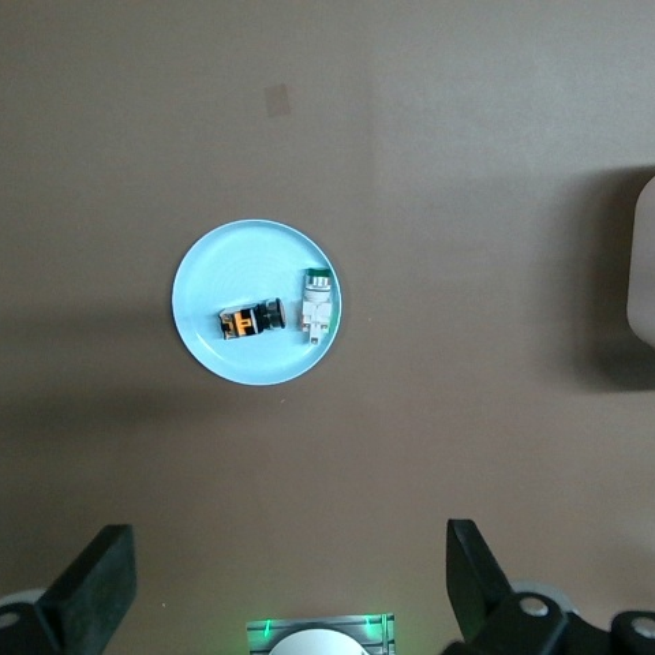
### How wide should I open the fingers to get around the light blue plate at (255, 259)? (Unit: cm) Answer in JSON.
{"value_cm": 18.5}

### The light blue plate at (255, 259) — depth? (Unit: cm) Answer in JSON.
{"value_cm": 58.0}

